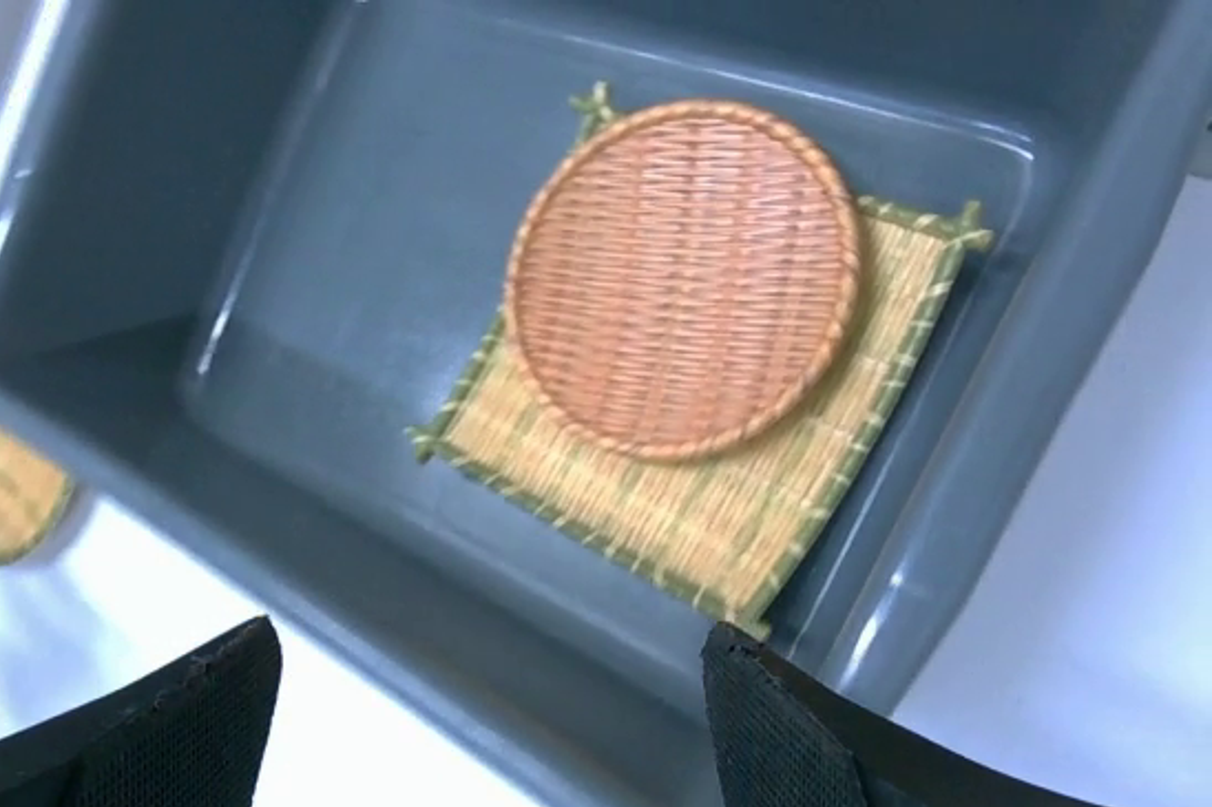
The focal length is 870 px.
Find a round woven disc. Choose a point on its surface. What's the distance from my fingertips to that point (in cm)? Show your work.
Where the fingertips would meet: pixel (489, 636), depth ≈ 14.9 cm
Round woven disc: pixel (684, 286), depth ≈ 42.9 cm
Ahead = object depth - fingertip depth = 42.9 - 14.9 = 28.0 cm
Right of the fingertips ≈ 8.5 cm
Down from the fingertips ≈ -13.7 cm
Distance = sqrt(ahead^2 + right^2 + down^2) = sqrt(28.0^2 + 8.5^2 + (-13.7)^2) = 32.3 cm
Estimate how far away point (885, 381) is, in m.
0.390
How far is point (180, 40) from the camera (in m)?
0.496
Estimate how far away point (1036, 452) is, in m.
0.256
